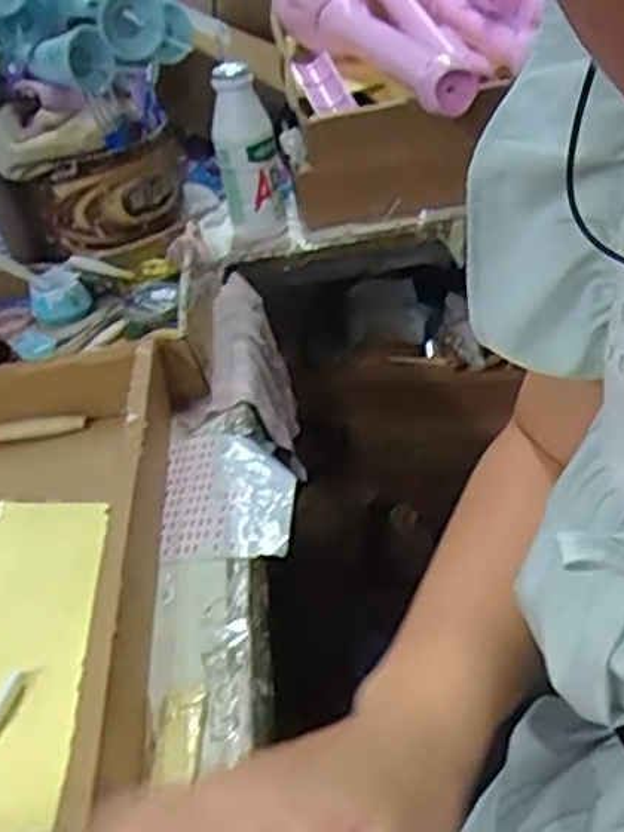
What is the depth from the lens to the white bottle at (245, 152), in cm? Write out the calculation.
Opposite edges: (225, 61), (268, 239)
Actual size across the view ≈ 15.7 cm
Size in pixels = sqrt((268 - 225)^2 + (239 - 61)^2) = 183 px
Focal length ≈ 910 px
Distance = focal length * actual size / size in pixels = 910 * 15.7 / 183 = 78.1 cm
